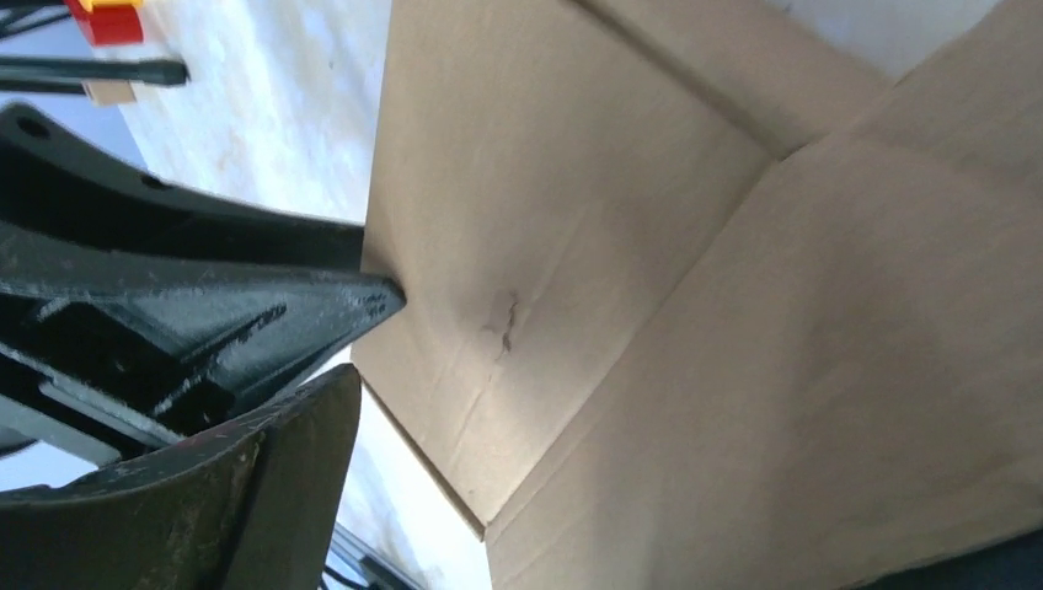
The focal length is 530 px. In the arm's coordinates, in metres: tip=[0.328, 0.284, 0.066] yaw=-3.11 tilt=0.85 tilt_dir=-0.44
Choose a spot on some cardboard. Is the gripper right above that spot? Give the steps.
Cardboard: at (700, 368)
Spot straight below the gripper: (507, 371)
Offset right in the picture ≈ 0.055 m
Offset up in the picture ≈ 0.033 m
Picture right, in the arm's axes = (cos(yaw), sin(yaw)) = (cos(-3.11), sin(-3.11)) = (-1.000, -0.032)
Picture up, in the arm's axes = (-sin(yaw), cos(yaw)) = (0.032, -1.000)
Move = offset right × picture right + offset up × picture up = 0.055 × (-1.000, -0.032) + 0.033 × (0.032, -1.000) = (-0.054, -0.035) m
Target = tip + move = (0.328, 0.284) + (-0.054, -0.035) = (0.274, 0.249) m
Distance to move = √((-0.054)² + (-0.035)²) = 0.064 m
Lined up (within 0.02 m)? 0.064 ≥ 0.02, so no
